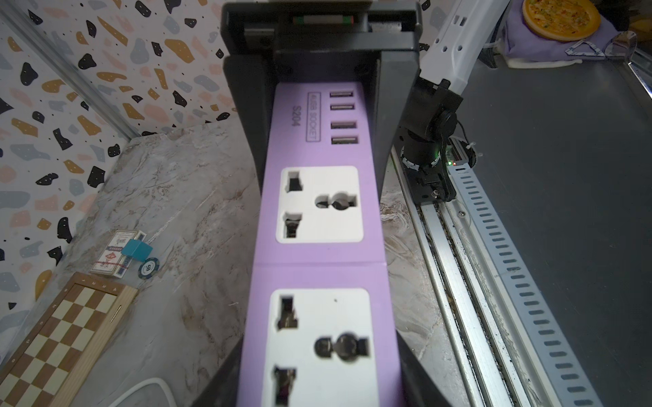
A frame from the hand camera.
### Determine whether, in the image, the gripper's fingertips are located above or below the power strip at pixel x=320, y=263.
below

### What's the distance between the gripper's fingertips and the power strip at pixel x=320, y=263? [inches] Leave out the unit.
1.6

